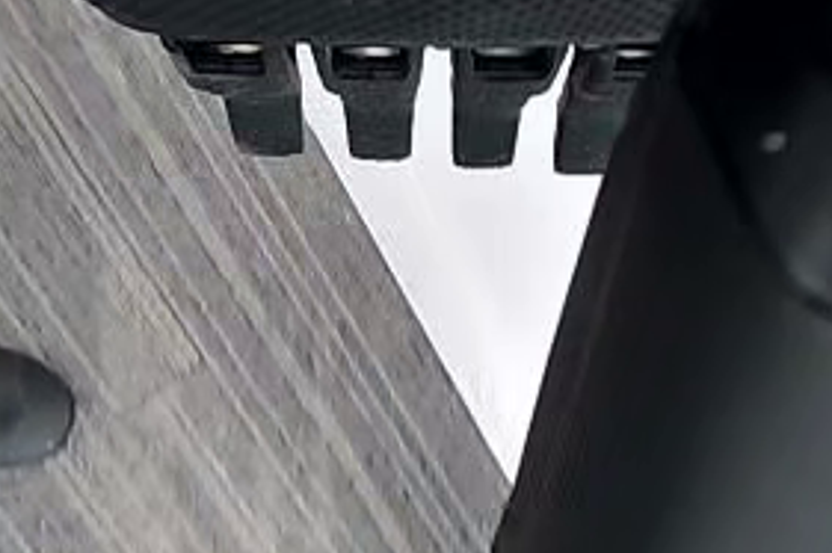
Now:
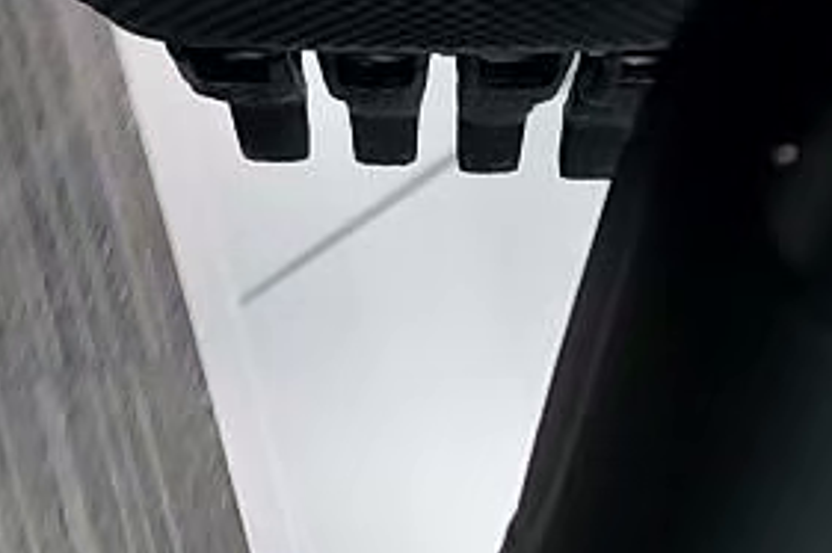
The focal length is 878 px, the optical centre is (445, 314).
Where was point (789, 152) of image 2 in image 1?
on the gripper
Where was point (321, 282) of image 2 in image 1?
out of view
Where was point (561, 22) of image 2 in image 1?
on the gripper
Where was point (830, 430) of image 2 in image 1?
on the gripper
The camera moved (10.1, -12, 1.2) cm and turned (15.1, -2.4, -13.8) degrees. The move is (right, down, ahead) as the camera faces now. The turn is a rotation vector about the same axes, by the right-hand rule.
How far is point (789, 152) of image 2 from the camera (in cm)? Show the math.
Same point in image 1: it moves with the camera, so can't triangulate
Depth by eye ≈ 4.1 cm
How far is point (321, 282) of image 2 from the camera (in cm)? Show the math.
Same point in image 1: out of view, so can't triangulate
Depth by eye ≈ 44.0 cm
